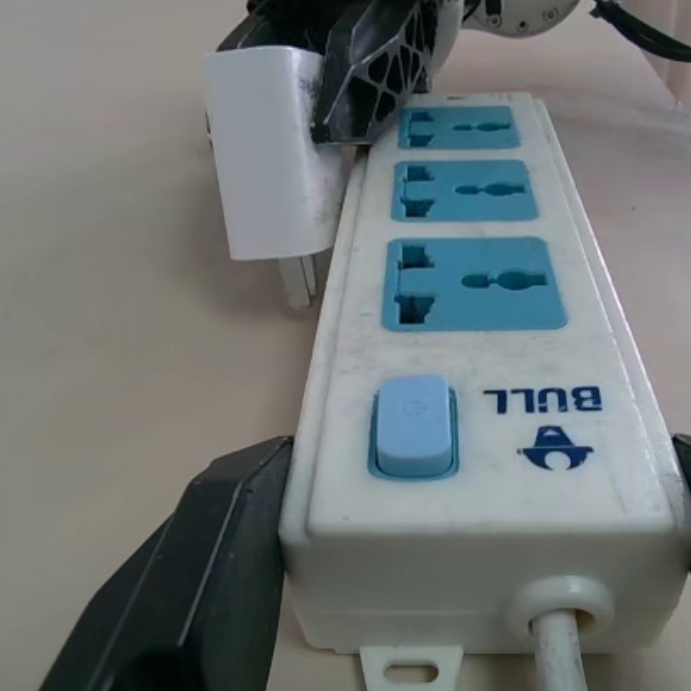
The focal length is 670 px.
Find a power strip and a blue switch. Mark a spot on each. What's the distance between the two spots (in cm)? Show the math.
Power strip: pixel (488, 481), depth ~ 9.4 cm
Blue switch: pixel (416, 411), depth ~ 10.0 cm
Offset in the image plane ~ 1.4 cm
Depth offset = 10.0 - 9.4 = 0.6 cm
Distance = sqrt(offset in the image plane**2 + depth offset**2) = sqrt(1.4**2 + 0.6**2) = 1.5 cm
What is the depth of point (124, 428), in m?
0.145
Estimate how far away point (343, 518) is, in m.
0.089
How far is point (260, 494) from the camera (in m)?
0.086
